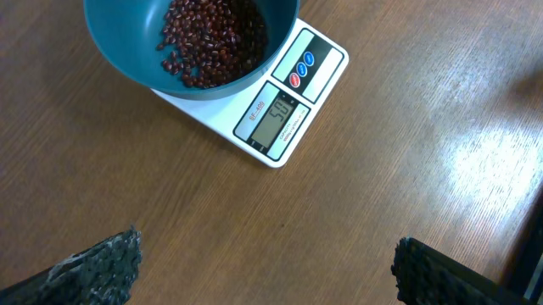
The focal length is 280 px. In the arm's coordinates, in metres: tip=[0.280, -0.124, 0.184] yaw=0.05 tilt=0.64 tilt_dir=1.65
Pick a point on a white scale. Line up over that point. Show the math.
White scale: at (260, 118)
Where the gripper would land: (274, 218)
Gap right in the picture ≈ -0.015 m
Gap up in the picture ≈ 0.102 m
Picture right, in the arm's axes = (cos(yaw), sin(yaw)) = (cos(0.05), sin(0.05)) = (0.999, 0.050)
Picture up, in the arm's axes = (-sin(yaw), cos(yaw)) = (-0.050, 0.999)
Move = gap right × picture right + gap up × picture up = -0.015 × (0.999, 0.050) + 0.102 × (-0.050, 0.999) = (-0.020, 0.101) m
Goal = tip + move = (0.280, -0.124) + (-0.020, 0.101) = (0.260, -0.023) m
Distance to move = √((-0.020)² + 0.101²) = 0.103 m
Lined up to begin with (within 0.02 m)? 0.103 ≥ 0.02, so no
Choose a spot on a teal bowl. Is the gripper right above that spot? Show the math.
Teal bowl: at (125, 21)
Where the gripper would land: (274, 218)
Gap right in the picture ≈ -0.138 m
Gap up in the picture ≈ 0.178 m
Picture right, in the arm's axes = (cos(yaw), sin(yaw)) = (cos(0.05), sin(0.05)) = (0.999, 0.050)
Picture up, in the arm's axes = (-sin(yaw), cos(yaw)) = (-0.050, 0.999)
Move = gap right × picture right + gap up × picture up = -0.138 × (0.999, 0.050) + 0.178 × (-0.050, 0.999) = (-0.147, 0.171) m
Goal = tip + move = (0.280, -0.124) + (-0.147, 0.171) = (0.133, 0.047) m
Distance to move = √((-0.147)² + 0.171²) = 0.225 m
Lined up (within 0.02 m)? 0.225 ≥ 0.02, so no
